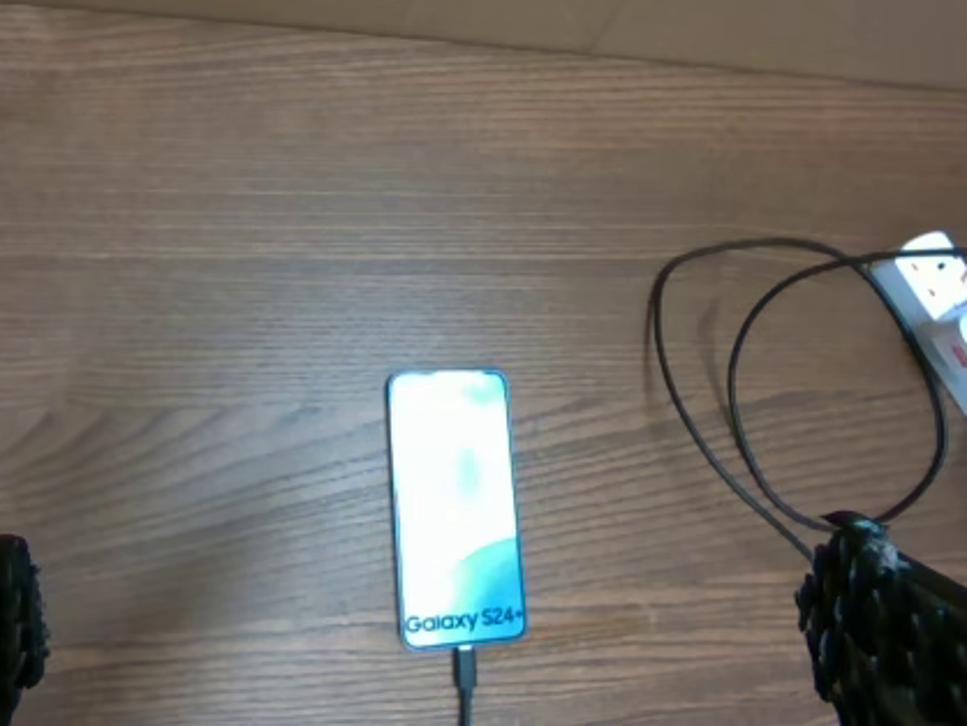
please estimate depth for the phone
(in millimeters)
441
Would the phone go between two walls 100 mm apart?
yes
What's the end-to-end length of the phone in millimeters?
158
